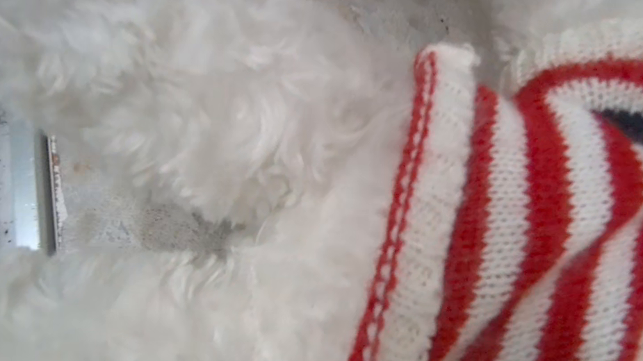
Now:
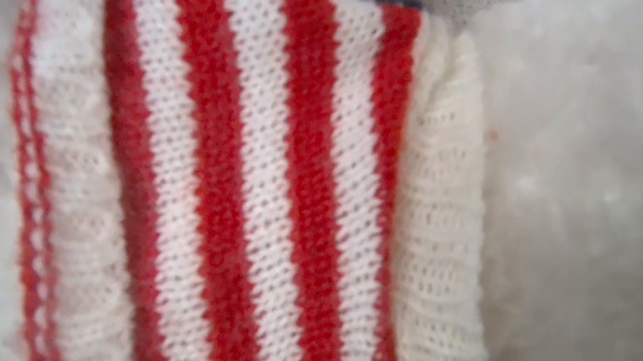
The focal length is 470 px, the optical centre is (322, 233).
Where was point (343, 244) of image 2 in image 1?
out of view
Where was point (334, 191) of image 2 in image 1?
out of view
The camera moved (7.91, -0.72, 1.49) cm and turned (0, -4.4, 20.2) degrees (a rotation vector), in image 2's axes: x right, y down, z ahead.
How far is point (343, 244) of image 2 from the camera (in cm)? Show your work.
In image 1: out of view, so can't triangulate
Estimated depth ≈ 8.3 cm
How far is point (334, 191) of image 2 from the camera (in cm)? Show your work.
In image 1: out of view, so can't triangulate
Estimated depth ≈ 8.3 cm
